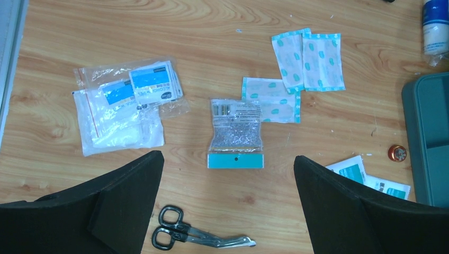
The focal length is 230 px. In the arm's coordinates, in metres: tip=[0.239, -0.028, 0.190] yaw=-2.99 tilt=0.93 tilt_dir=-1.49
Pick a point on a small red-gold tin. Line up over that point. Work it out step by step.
Small red-gold tin: at (396, 151)
Spot straight below the gripper: (217, 148)
Gap right in the image ≈ 0.276 m
Gap up in the image ≈ 0.001 m
Image right, in the arm's axes = (cos(yaw), sin(yaw)) = (cos(-2.99), sin(-2.99)) = (-0.989, -0.151)
Image up, in the arm's axes = (-sin(yaw), cos(yaw)) = (0.151, -0.989)
Move = gap right × image right + gap up × image up = 0.276 × (-0.989, -0.151) + 0.001 × (0.151, -0.989) = (-0.273, -0.043) m
Goal = tip + move = (0.239, -0.028) + (-0.273, -0.043) = (-0.034, -0.071) m
Length of the move = √((-0.273)² + (-0.043)²) = 0.276 m
Already lined up (within 0.02 m)? 0.276 ≥ 0.02, so no
